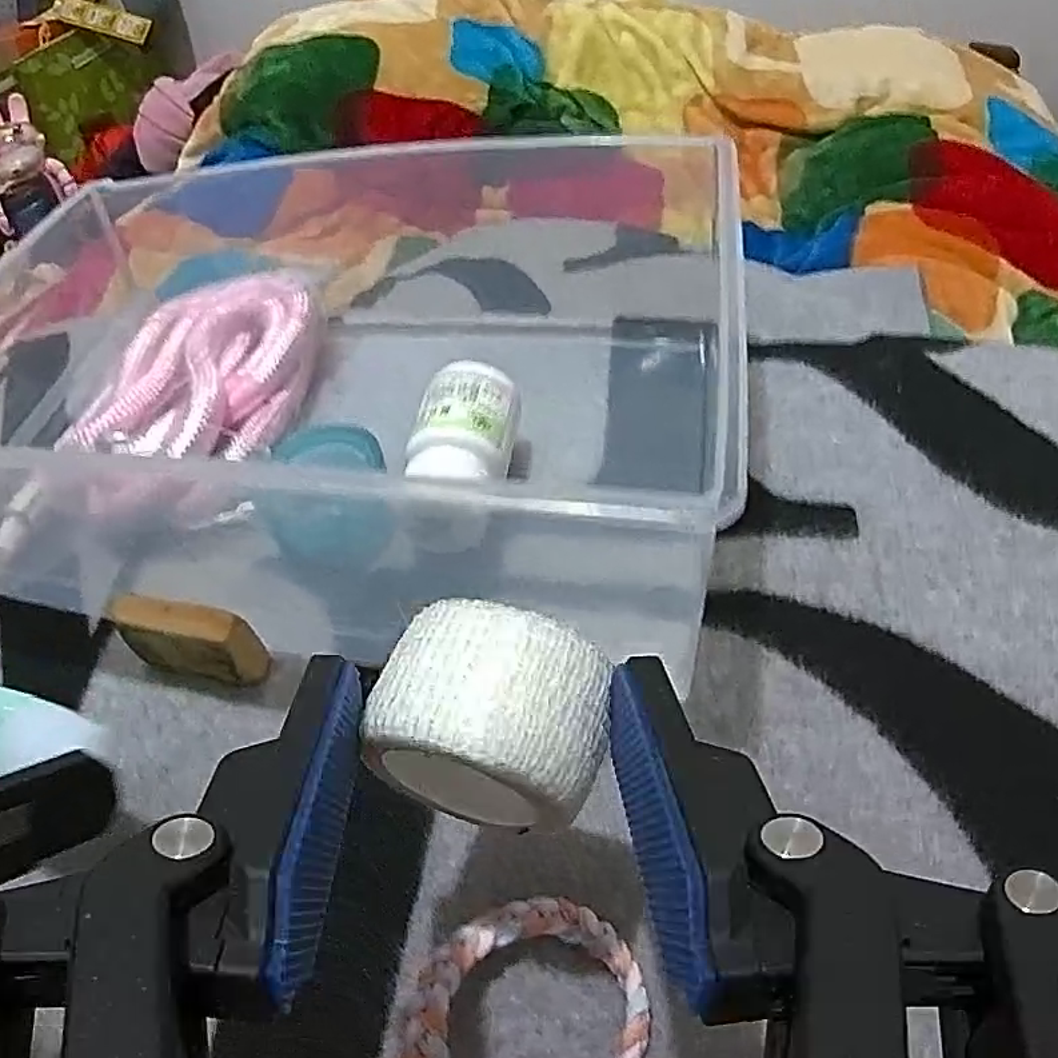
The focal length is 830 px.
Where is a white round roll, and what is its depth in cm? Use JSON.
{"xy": [482, 717], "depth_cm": 10.8}
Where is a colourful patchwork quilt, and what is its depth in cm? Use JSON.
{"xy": [882, 146], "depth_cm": 58.3}
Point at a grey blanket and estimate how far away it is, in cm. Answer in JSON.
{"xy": [986, 639], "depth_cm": 17.6}
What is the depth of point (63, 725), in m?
0.150
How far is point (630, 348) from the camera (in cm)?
28.1
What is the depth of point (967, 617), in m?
0.182
